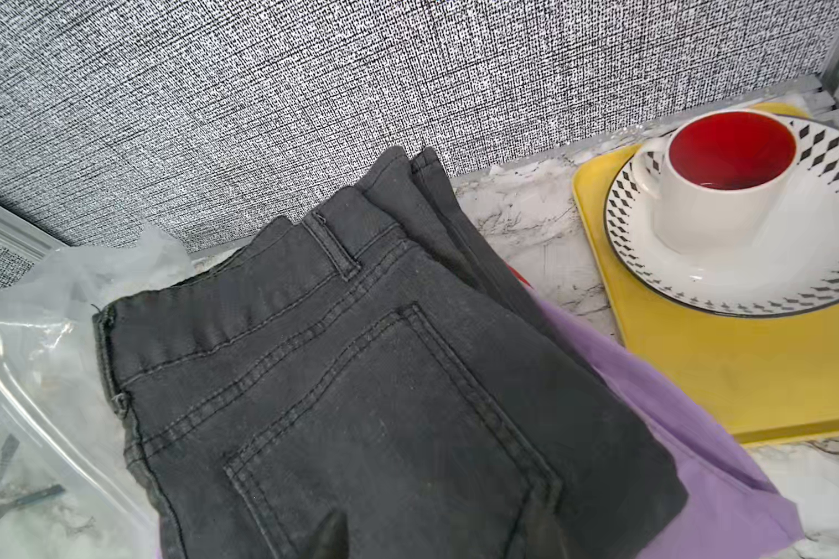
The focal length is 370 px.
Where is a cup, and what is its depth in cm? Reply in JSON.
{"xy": [714, 172], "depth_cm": 32.9}
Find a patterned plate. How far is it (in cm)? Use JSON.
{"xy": [828, 244], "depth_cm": 30.7}
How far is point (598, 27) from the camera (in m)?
0.383
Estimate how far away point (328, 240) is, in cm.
23.4
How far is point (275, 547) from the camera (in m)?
0.162
